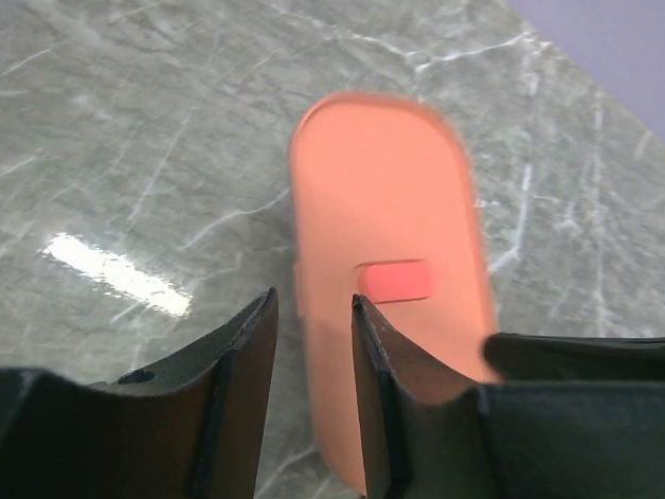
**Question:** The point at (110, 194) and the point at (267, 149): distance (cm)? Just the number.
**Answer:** 10.5

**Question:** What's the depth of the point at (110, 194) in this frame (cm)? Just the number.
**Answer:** 24.3

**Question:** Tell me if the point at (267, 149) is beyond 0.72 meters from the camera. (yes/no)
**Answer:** No.

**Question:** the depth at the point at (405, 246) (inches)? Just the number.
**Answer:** 8.2

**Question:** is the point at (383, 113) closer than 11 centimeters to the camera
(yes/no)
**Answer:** No.

